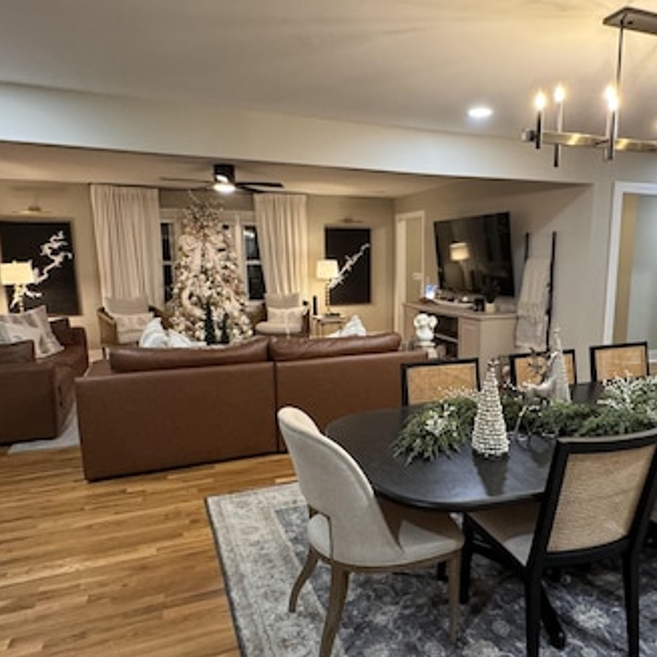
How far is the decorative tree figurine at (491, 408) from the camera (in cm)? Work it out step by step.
Edge pixels: (490, 360), (490, 458)
Actual span ≈ 36.9 cm
Apparent span = 458 - 360 = 98 px
Focal length ≈ 530 px
Depth = focal length * actual span / apparent span = 530 * 36.9 / 98 = 199.6 cm
